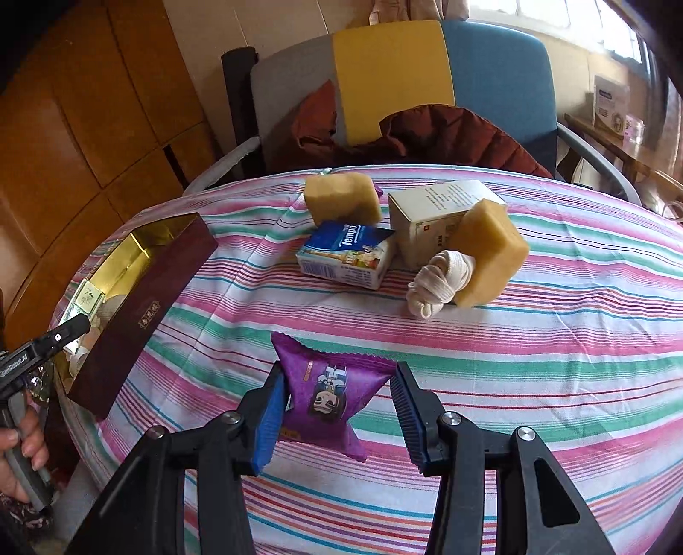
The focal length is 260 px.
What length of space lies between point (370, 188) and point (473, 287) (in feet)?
0.41

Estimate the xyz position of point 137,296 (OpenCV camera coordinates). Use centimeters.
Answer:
(-21.1, -0.2, 21.4)

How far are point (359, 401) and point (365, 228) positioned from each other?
0.517 feet

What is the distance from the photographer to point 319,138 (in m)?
0.63

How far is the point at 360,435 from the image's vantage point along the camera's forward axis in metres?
0.14

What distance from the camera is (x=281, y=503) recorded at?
0.380 ft

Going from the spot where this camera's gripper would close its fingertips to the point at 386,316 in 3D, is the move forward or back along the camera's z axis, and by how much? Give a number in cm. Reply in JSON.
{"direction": "forward", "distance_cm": 6.2}

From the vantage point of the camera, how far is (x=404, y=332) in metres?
0.18

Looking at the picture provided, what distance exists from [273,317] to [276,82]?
1.00 meters

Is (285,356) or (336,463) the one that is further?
(336,463)

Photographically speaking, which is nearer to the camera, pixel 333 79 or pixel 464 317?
pixel 464 317

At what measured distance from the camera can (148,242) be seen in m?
0.40

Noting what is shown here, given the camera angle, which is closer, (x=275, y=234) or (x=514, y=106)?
(x=275, y=234)

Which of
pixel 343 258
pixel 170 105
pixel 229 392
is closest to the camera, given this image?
pixel 229 392

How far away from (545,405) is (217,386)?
234 mm

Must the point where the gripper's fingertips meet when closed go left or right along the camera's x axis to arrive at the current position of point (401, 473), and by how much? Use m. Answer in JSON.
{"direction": "right", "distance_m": 0.033}

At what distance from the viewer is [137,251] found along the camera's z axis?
406 mm

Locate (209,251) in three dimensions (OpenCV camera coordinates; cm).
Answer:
(-16.7, -6.0, 30.5)

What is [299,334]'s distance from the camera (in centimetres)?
19.5

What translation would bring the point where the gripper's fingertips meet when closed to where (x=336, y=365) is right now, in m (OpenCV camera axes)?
(-0.002, -0.008, -0.021)

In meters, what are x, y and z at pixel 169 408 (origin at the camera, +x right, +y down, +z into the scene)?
(-0.143, 0.093, 0.173)

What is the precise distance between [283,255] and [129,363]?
0.21 metres

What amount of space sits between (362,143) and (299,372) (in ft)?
2.96

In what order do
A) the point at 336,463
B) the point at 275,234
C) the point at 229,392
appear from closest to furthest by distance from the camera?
the point at 336,463
the point at 229,392
the point at 275,234

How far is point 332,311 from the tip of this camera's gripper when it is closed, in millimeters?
78

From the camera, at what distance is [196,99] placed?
0.98 m

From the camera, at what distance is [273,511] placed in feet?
0.37
